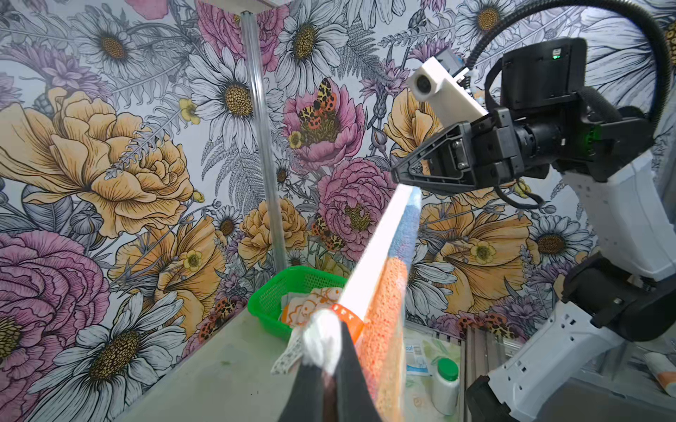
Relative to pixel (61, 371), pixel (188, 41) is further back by 160 mm.
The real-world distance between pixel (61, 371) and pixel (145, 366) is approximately 173 mm.
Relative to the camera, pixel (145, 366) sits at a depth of 636 mm.
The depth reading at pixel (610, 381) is 567 mm.
